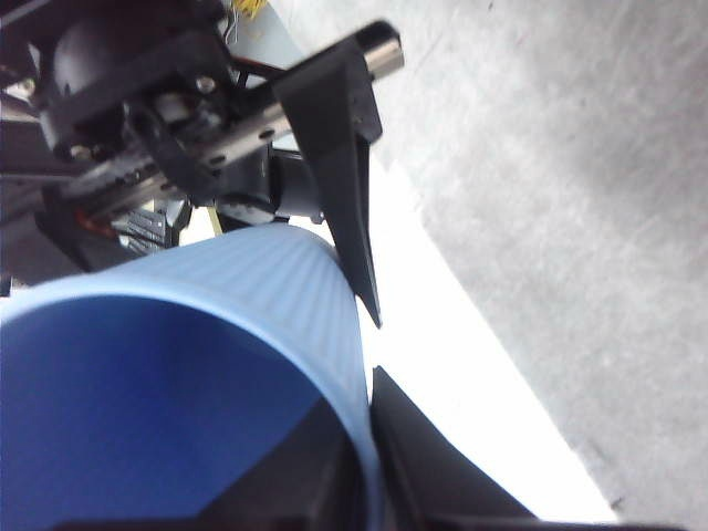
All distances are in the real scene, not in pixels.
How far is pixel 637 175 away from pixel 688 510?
0.539ft

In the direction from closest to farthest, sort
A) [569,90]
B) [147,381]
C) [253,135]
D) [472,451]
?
[147,381], [253,135], [569,90], [472,451]

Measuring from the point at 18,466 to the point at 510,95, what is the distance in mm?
320

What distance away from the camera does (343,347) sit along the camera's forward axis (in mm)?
98

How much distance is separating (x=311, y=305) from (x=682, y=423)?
0.224 meters

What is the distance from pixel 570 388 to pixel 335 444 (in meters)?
0.239

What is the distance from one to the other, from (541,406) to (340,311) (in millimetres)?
230

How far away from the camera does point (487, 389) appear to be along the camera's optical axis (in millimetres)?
337

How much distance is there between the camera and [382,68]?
16.3 cm

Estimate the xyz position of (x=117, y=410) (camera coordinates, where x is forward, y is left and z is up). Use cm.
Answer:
(13.1, 6.4, -3.8)

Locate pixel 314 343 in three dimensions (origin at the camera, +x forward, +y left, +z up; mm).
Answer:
(84, 8, -13)

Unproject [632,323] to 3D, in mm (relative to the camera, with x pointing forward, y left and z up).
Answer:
(260, -139, -31)

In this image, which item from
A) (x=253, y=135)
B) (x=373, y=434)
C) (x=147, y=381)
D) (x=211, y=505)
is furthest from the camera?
(x=253, y=135)

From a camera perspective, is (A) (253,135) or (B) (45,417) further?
(A) (253,135)

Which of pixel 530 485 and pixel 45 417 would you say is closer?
pixel 45 417

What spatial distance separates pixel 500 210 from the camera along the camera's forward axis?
0.333m

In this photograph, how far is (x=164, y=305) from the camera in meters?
0.149

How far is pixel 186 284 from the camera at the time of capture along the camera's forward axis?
0.261ft

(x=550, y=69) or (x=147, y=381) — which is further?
(x=550, y=69)

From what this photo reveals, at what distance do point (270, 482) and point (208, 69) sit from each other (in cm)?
11.6

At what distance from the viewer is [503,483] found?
0.323m

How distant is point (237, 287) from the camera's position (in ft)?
0.286

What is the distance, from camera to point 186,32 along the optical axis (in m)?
0.142
